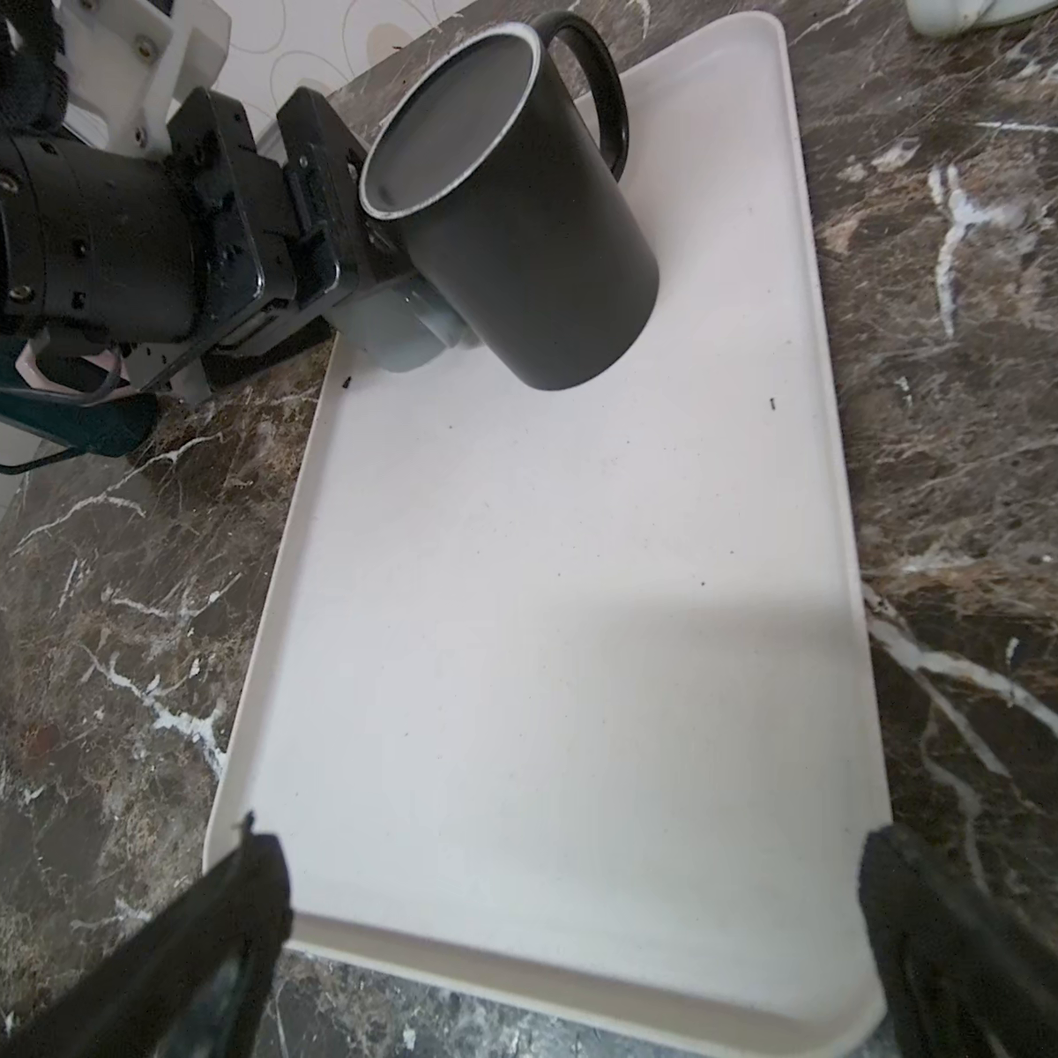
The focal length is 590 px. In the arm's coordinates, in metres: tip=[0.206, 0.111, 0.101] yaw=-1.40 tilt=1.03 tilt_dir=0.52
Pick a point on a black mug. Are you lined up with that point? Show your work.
Black mug: at (529, 219)
Going straight down, the gripper lands at: (737, 853)
Gap right in the picture ~ -0.026 m
Gap up in the picture ~ 0.178 m
Picture right, in the arm's axes = (cos(yaw), sin(yaw)) = (cos(-1.40), sin(-1.40)) = (0.170, -0.985)
Picture up, in the arm's axes = (-sin(yaw), cos(yaw)) = (0.985, 0.170)
Move = gap right * picture right + gap up * picture up = -0.026 * (0.170, -0.985) + 0.178 * (0.985, 0.170) = (0.171, 0.056) m
Target = tip + move = (0.206, 0.111) + (0.171, 0.056) = (0.377, 0.167) m
Distance to move = sqrt(0.171**2 + 0.056**2) = 0.180 m
Lined up (within 0.02 m)? 0.180 >= 0.02, so no
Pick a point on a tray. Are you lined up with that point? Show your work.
Tray: at (558, 596)
Going straight down, the gripper lands at: (737, 853)
Gap right in the picture ~ -0.058 m
Gap up in the picture ~ 0.081 m
Picture right, in the arm's axes = (cos(yaw), sin(yaw)) = (cos(-1.40), sin(-1.40)) = (0.170, -0.985)
Picture up, in the arm's axes = (-sin(yaw), cos(yaw)) = (0.985, 0.170)
Move = gap right * picture right + gap up * picture up = -0.058 * (0.170, -0.985) + 0.081 * (0.985, 0.170) = (0.070, 0.071) m
Target = tip + move = (0.206, 0.111) + (0.070, 0.071) = (0.276, 0.182) m
Distance to move = sqrt(0.070**2 + 0.071**2) = 0.100 m
Lined up (within 0.02 m)? 0.100 >= 0.02, so no
